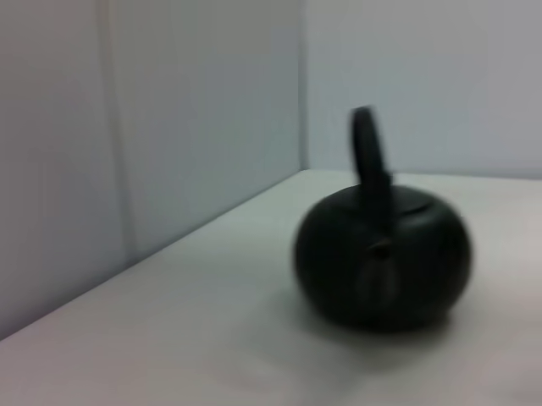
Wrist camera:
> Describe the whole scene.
A dark, rounded teapot with a raised handle stands on a white surface, casting a soft shadow. Plain pale panels rise behind it and along the left side, meeting at a corner. The picture is blurry and nothing else is on the surface.
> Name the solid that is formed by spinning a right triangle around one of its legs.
A cone
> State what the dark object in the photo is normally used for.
It is normally used for brewing and pouring tea.
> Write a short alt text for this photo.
A blurry dark teapot with an upright handle sits on a white surface beside pale panels.
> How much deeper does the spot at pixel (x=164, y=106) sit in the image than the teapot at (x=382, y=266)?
Roughly 24.2 centimetres
